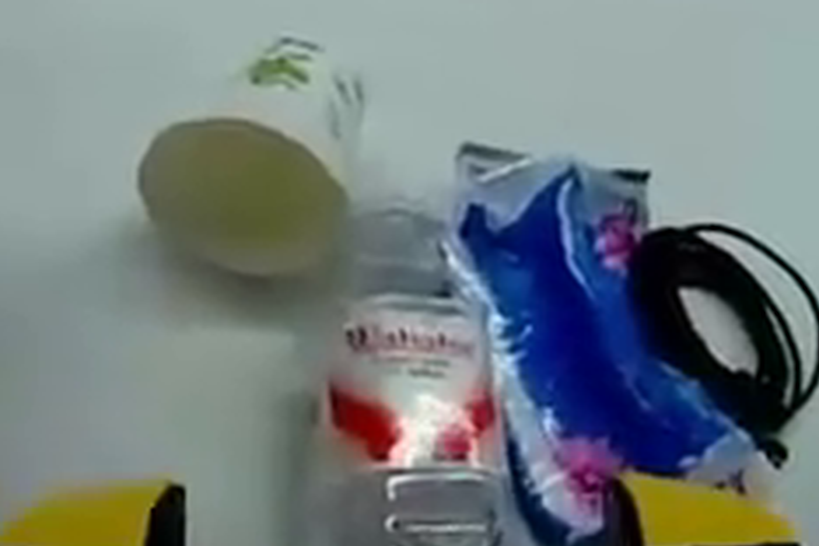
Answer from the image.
Operator: open gripper how much for the paper cup located at (246, 187), in cm?
Robot: About 8.2 centimeters.
Operator: What's the range from the camera to the paper cup located at (246, 187), in cm?
Robot: About 23.4 centimeters.
